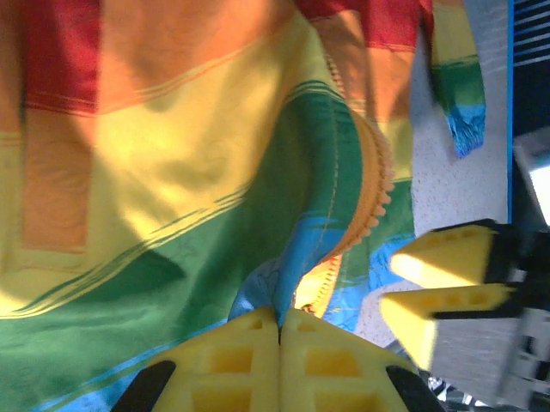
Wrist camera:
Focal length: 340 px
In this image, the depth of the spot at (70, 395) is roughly 5.4 in.
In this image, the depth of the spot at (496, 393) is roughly 6.4 in.
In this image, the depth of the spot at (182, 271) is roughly 6.6 in.
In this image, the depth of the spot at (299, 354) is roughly 2.7 in.
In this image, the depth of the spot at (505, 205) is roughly 22.8 in.
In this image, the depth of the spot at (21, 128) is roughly 4.8 in.
